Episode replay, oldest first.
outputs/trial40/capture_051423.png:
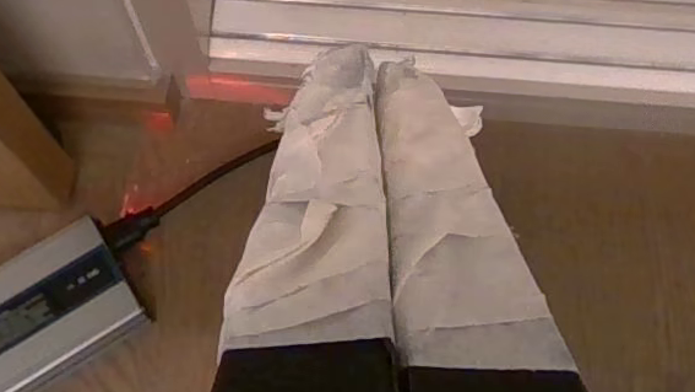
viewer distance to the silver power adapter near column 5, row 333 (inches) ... 25
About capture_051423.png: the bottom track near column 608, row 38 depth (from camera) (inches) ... 29
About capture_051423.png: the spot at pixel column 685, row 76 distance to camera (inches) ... 29
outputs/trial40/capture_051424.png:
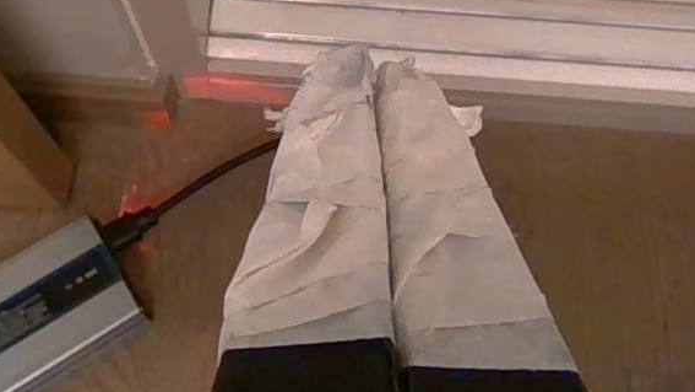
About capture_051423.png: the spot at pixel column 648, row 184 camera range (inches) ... 30
